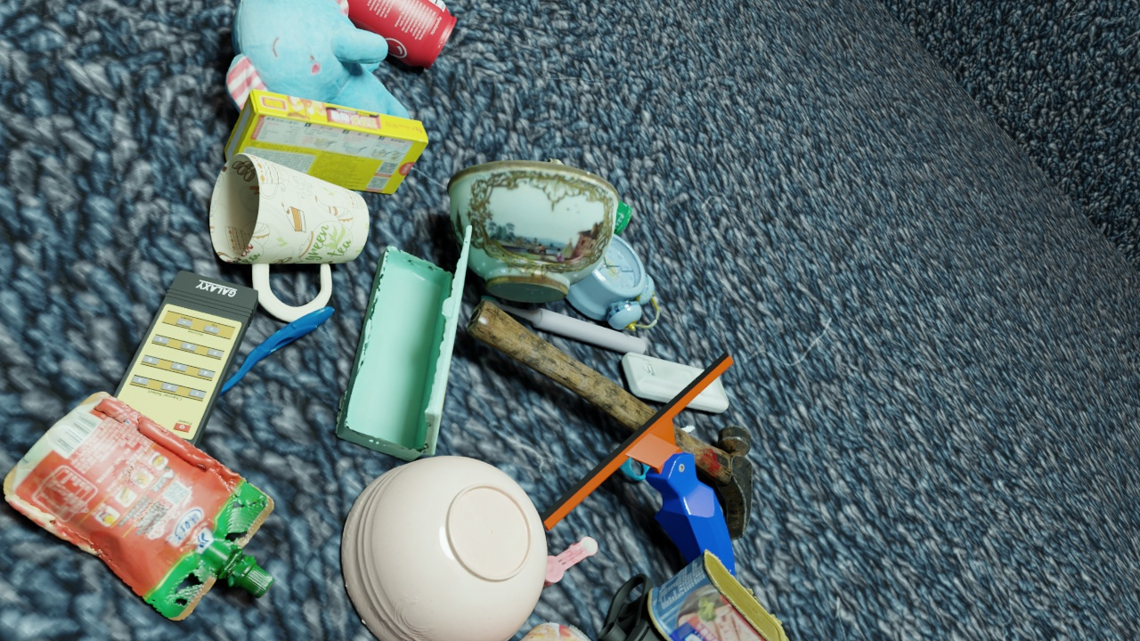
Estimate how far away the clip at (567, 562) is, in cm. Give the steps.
Edge pixels: (544, 584), (597, 543)
Physical span parallel to the image plane ≈ 5.3 cm
Span in pixels = √((597 - 544)² + (584 - 543)²) = 67 px
Focal length ≈ 820 px
Depth = focal length · physical span / span in pixels = 820 · 5.3 / 67 = 64.9 cm
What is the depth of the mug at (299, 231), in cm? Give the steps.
Edge pixels: (212, 194), (363, 248)
Physical span parallel to the image plane ≈ 12.4 cm
Span in pixels = √((363 - 212)² + (248 - 194)²) = 160 px
Depth = focal length · physical span / span in pixels = 820 · 12.4 / 160 = 63.5 cm
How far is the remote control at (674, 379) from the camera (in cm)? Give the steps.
Edge pixels: (623, 371), (727, 396)
Physical span parallel to the image plane ≈ 10.9 cm
Span in pixels = √((727 - 623)² + (396 - 371)²) = 107 px
Depth = focal length · physical span / span in pixels = 820 · 10.9 / 107 = 83.5 cm
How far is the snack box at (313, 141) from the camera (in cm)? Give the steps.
Edge pixels: (234, 126), (415, 161)
Physical span parallel to the image plane ≈ 15.6 cm
Span in pixels = √((415 - 234)² + (161 - 126)²) = 184 px
Depth = focal length · physical span / span in pixels = 820 · 15.6 / 184 = 69.5 cm
